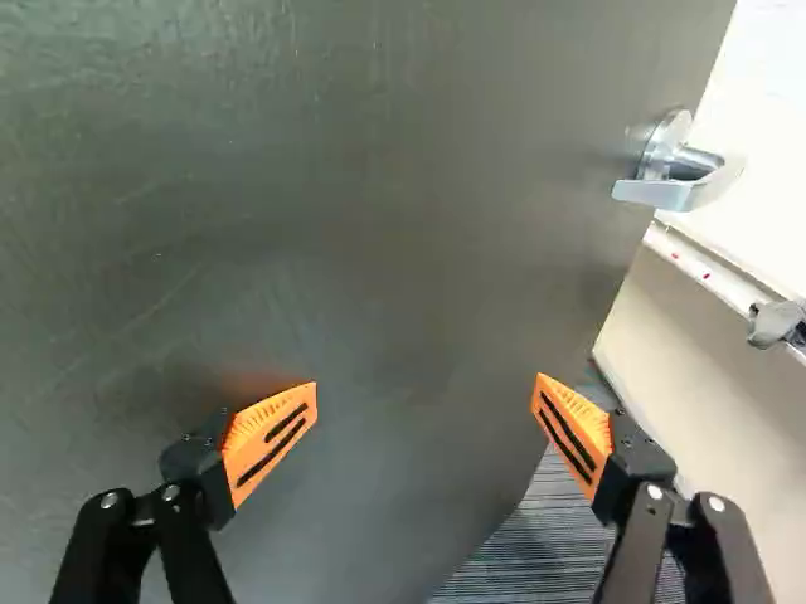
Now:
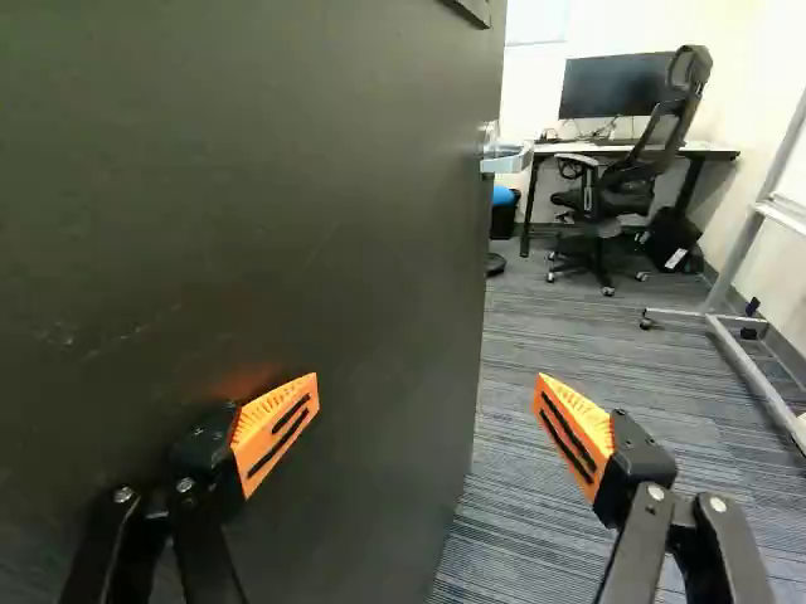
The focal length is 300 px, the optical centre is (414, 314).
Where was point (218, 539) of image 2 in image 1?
on the gripper
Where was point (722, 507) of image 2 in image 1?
on the gripper
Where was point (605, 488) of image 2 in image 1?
on the gripper
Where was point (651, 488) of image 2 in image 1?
on the gripper
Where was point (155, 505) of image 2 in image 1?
on the gripper
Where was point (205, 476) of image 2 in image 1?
on the gripper
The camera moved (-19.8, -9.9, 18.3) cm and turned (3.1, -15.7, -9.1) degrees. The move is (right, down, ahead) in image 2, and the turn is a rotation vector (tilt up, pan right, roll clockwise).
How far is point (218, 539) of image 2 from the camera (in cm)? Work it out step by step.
In image 1: it moves with the camera, so can't triangulate
Depth by eye ≈ 8.9 cm
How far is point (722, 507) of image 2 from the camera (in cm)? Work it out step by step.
In image 1: it moves with the camera, so can't triangulate
Depth by eye ≈ 9.5 cm
